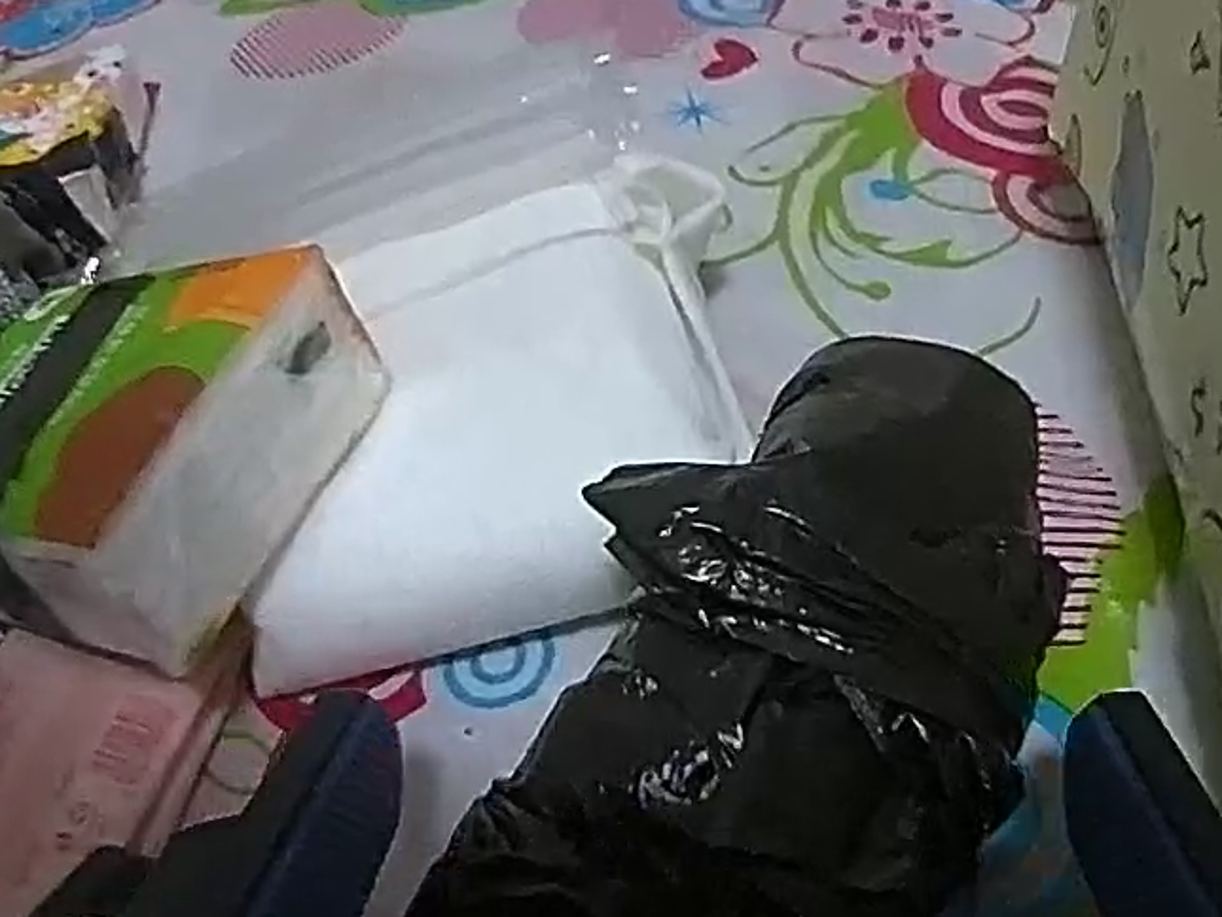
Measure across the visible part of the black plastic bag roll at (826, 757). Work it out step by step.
True size ≈ 4.7 cm
Opposite edges: (569, 691), (1011, 806)
Size in pixels = √((1011 − 569)² + (806 − 691)²) = 457 px
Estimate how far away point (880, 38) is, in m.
0.291
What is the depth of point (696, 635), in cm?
11.5
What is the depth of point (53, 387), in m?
0.144
